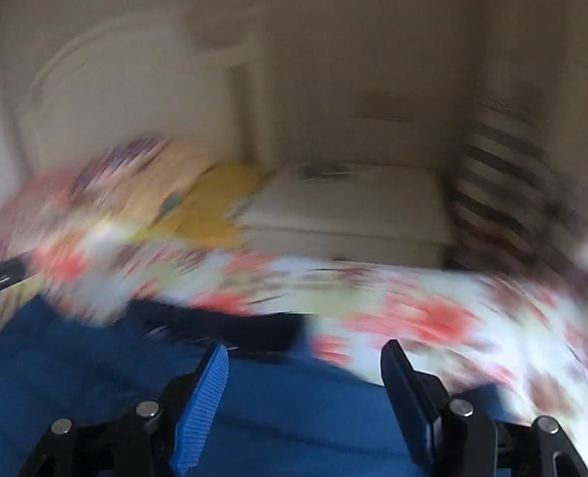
Operator: closer to camera: the spot at [323, 301] or the spot at [531, 79]?
Robot: the spot at [323, 301]
Operator: What's the distance from my viewpoint to the spot at [366, 84]?
Robot: 0.874 metres
Operator: the depth at the spot at [334, 277]?
Robot: 0.358 metres
Operator: Check if the spot at [395, 216] is closer to camera than the spot at [103, 57].
Robot: yep
Operator: Please tell me the depth of the spot at [477, 41] as seen from the camera.
Robot: 0.686 metres
Operator: how far the spot at [323, 301] from the spot at [366, 84]
Robot: 0.796 metres
